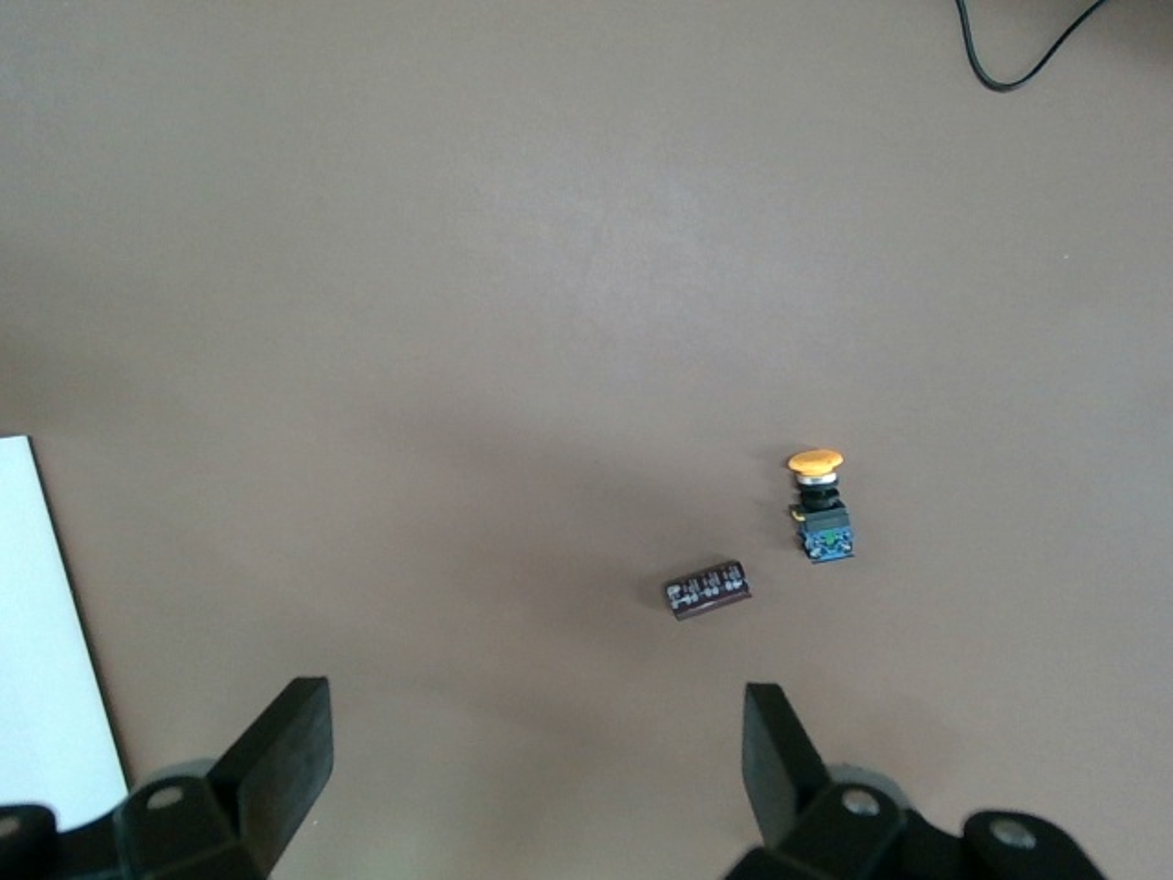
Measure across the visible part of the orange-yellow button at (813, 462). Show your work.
Physical span: about 3.8 cm
Edge pixels: (789, 462), (842, 462)
Span in pixels = 842 - 789 = 53 px
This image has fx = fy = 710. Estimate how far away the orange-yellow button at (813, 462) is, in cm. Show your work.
Distance from the camera = focal length * physical span / span in pixels = 710 * 3.8 / 53 = 50.9 cm
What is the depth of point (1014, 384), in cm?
53.1
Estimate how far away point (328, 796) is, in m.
0.613
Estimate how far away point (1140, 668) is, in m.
0.556
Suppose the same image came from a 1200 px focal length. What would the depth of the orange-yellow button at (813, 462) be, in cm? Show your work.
Distance from the camera = focal length * physical span / span in pixels = 1200 * 3.8 / 53 = 86.0 cm
